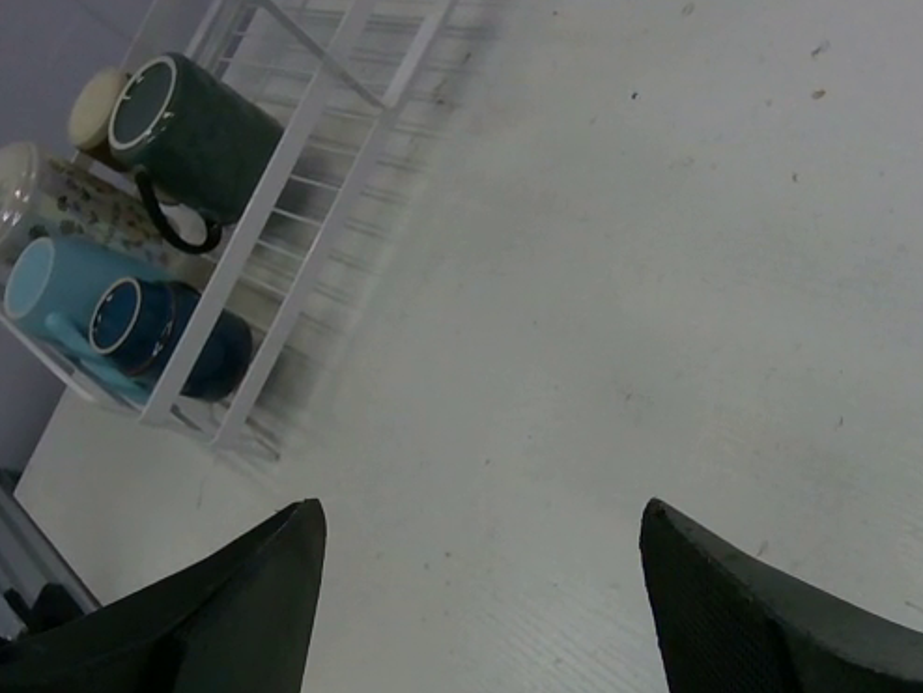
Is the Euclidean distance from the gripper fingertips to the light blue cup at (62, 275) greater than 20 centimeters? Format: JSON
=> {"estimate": true}
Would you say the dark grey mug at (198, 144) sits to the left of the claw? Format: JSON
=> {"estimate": true}
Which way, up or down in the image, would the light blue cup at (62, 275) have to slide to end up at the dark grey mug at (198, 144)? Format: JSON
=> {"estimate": "up"}
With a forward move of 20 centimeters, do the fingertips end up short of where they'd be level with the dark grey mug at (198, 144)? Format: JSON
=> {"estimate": true}
